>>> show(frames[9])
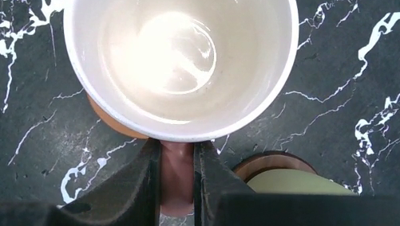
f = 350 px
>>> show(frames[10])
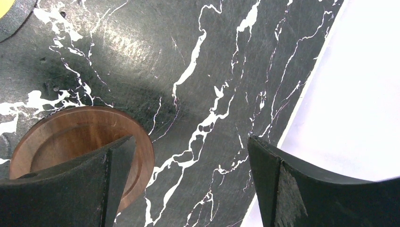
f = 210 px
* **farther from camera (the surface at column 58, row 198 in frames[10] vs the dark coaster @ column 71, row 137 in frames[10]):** the dark coaster @ column 71, row 137 in frames[10]
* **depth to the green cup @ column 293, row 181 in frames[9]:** 218 mm
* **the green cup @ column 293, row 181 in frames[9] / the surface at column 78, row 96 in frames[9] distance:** 162 mm
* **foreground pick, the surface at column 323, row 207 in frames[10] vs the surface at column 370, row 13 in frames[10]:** the surface at column 323, row 207 in frames[10]
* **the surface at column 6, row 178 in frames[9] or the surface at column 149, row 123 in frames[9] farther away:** the surface at column 6, row 178 in frames[9]
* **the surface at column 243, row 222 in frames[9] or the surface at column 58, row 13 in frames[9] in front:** the surface at column 243, row 222 in frames[9]
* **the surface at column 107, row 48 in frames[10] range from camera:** 135 mm
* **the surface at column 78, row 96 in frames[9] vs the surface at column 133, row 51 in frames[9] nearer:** the surface at column 133, row 51 in frames[9]
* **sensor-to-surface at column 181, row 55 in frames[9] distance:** 151 mm
